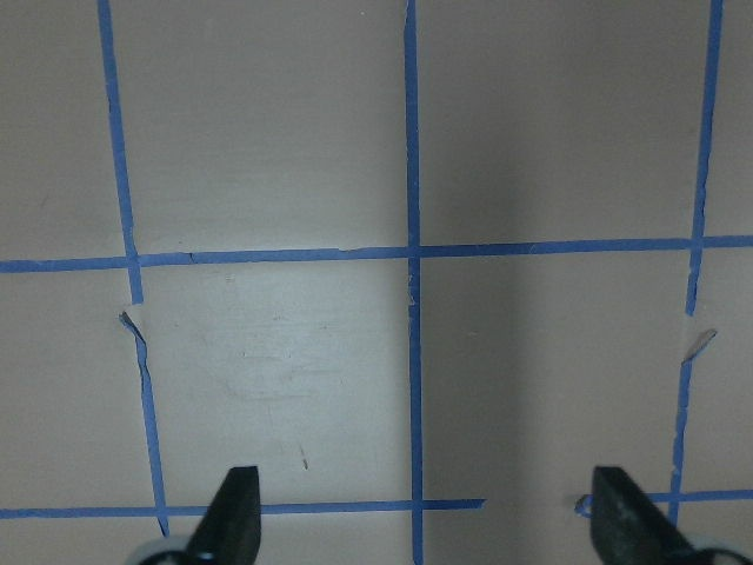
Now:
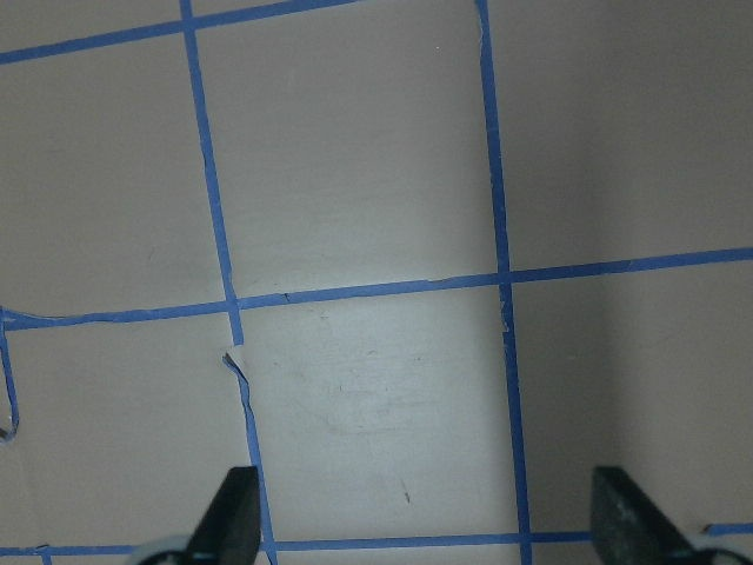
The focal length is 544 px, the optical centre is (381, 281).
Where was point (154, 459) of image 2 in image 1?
[39, 419]
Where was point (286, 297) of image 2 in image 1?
[191, 256]
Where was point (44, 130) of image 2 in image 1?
out of view
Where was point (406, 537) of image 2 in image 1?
[302, 503]
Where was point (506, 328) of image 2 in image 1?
[412, 302]
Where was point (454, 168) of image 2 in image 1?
[372, 138]
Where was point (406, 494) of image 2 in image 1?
[304, 461]
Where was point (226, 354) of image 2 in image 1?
[123, 313]
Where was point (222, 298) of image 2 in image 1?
[122, 253]
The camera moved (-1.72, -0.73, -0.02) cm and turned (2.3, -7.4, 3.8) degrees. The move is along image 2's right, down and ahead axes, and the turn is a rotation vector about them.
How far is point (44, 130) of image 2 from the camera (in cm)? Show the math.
Match in image 1: out of view, so can't triangulate
Depth ≈ 48.8 cm
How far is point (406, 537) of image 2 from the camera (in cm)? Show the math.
Match in image 1: (302, 503)
Lens distortion: small
Corrected for the turn = (302, 503) rotated by (-2.3, 7.4, -3.8) degrees = (388, 529)
Parallax in x = 388 − 406 = -18 px
Pixels from centre = 388 − 381 = 7 px
Depth = (focal length × move right − pixels from centre × move ahead) ÷ parallax = (544 × (-1.72) − 7 × (-0.02)) ÷ (-18) = (-935.68 − (-0.14)) ÷ (-18) = -935.54 ÷ (-18) = 52.0 cm
